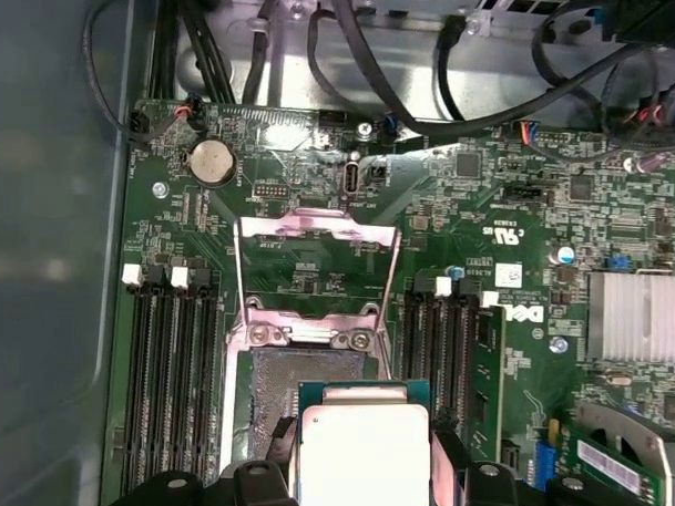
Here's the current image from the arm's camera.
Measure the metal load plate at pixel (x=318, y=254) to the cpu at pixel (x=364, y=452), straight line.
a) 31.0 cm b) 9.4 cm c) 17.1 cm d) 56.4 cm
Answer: b) 9.4 cm
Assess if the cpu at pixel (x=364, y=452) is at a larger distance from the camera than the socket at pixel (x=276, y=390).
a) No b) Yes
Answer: a) No
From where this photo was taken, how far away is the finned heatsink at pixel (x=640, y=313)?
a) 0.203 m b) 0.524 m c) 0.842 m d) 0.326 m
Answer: a) 0.203 m
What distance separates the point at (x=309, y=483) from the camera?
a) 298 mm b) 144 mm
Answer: b) 144 mm
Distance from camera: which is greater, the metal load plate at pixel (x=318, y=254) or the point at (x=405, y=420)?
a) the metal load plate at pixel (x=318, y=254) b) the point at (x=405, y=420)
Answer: a) the metal load plate at pixel (x=318, y=254)
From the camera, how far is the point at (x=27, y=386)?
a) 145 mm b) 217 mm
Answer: a) 145 mm
